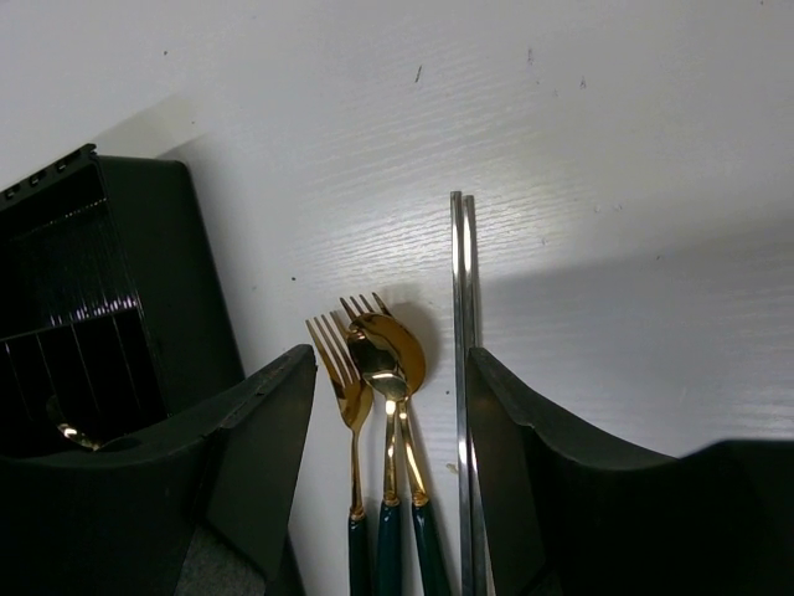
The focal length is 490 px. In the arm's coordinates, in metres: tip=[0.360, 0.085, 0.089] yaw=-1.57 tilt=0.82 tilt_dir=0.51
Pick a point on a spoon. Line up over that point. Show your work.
Spoon: pixel (387, 353)
Going straight down, the gripper lands at: (473, 311)
Error right in the image ≈ -0.030 m
Error up in the image ≈ -0.017 m
Image right, in the arm's axes = (cos(yaw), sin(yaw)) = (cos(-1.57), sin(-1.57)) = (0.001, -1.000)
Image up, in the arm's axes = (-sin(yaw), cos(yaw)) = (1.000, 0.001)
Move = error right × image right + error up × image up = -0.030 × (0.001, -1.000) + (-0.017) × (1.000, 0.001) = (-0.017, 0.030) m
Target = tip + move = (0.360, 0.085) + (-0.017, 0.030) = (0.343, 0.115) m
Distance to move = √((-0.017)² + 0.030²) = 0.034 m
Lined up before the move (within 0.02 m)? 0.034 ≥ 0.02, so no
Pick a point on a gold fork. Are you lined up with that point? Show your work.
Gold fork: pixel (354, 394)
Going straight down, the gripper lands at: (473, 311)
Error right in the image ≈ -0.056 m
Error up in the image ≈ -0.044 m
Image right, in the arm's axes = (cos(yaw), sin(yaw)) = (cos(-1.57), sin(-1.57)) = (0.001, -1.000)
Image up, in the arm's axes = (-sin(yaw), cos(yaw)) = (1.000, 0.001)
Move = error right × image right + error up × image up = -0.056 × (0.001, -1.000) + (-0.044) × (1.000, 0.001) = (-0.044, 0.056) m
Target = tip + move = (0.360, 0.085) + (-0.044, 0.056) = (0.316, 0.141) m
Distance to move = √((-0.044)² + 0.056²) = 0.071 m
Lined up (within 0.02 m)? 0.071 ≥ 0.02, so no
